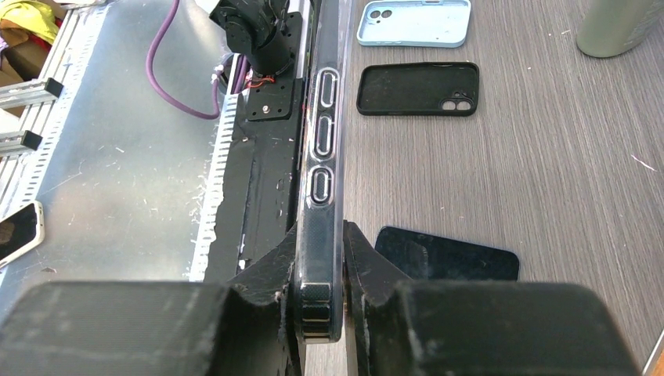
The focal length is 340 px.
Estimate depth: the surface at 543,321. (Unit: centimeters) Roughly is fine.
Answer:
3 cm
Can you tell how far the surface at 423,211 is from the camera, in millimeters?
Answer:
386 mm
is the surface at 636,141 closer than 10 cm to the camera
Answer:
Nope
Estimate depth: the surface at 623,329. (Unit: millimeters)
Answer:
300 mm
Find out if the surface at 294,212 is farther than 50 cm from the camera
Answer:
Nope
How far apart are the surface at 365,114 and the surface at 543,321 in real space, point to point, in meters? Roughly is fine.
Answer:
0.43 m
